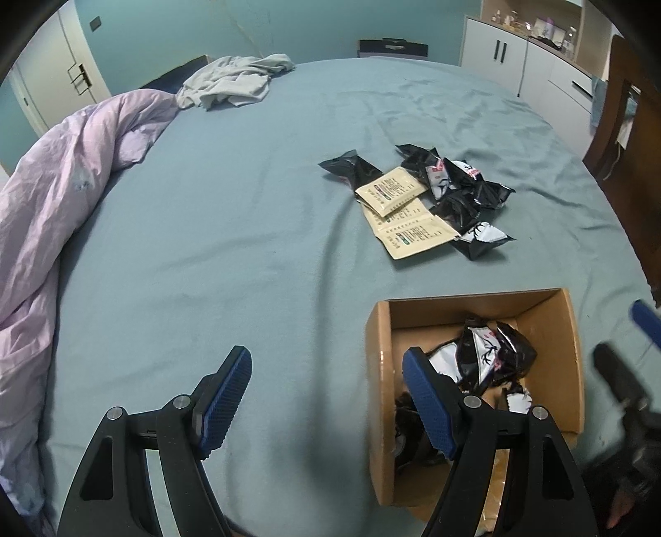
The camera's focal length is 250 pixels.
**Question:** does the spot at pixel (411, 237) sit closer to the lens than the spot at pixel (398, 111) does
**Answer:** Yes

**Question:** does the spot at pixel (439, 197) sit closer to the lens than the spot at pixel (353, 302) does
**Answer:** No

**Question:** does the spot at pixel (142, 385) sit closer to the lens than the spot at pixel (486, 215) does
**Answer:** Yes

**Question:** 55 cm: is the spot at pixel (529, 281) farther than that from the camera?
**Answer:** No

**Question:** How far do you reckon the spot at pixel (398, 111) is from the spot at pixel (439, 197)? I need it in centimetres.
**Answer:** About 24.6 cm, straight-line.

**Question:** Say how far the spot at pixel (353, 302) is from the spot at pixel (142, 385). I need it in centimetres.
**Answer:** roughly 24.5 cm

